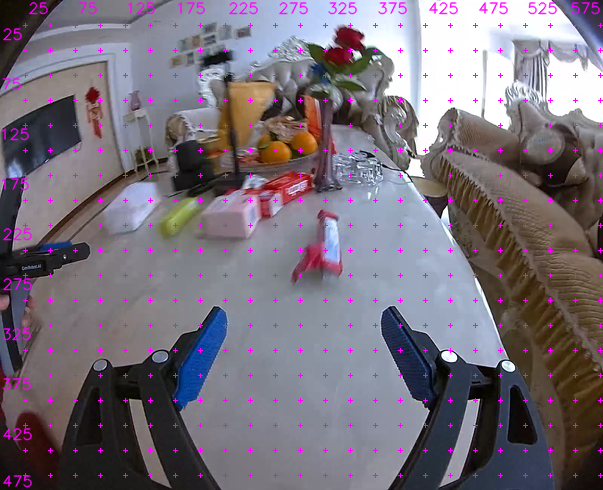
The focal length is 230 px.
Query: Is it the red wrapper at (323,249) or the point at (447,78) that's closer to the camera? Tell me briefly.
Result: Should be the red wrapper at (323,249).
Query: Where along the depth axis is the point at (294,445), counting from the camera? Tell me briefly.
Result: Its depth is about 12.7 cm.
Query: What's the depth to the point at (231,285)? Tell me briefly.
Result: The depth is 26.9 cm.
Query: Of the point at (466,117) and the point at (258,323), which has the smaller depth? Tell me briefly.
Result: Going with the point at (258,323).
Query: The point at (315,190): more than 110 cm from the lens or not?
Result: no
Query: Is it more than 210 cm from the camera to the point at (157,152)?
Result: yes
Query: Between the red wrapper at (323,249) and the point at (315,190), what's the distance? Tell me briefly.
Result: About 24.0 cm.
